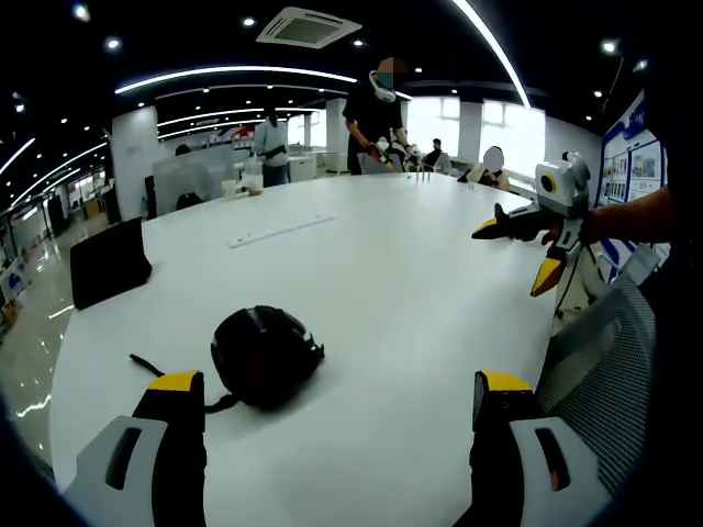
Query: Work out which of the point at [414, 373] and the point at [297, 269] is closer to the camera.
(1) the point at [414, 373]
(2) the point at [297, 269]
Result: 1
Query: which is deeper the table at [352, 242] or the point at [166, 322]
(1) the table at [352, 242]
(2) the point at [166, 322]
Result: 1
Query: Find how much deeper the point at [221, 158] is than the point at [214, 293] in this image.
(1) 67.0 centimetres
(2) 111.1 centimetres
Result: 1
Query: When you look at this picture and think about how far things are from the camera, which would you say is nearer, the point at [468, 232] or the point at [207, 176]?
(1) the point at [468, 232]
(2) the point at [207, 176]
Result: 1
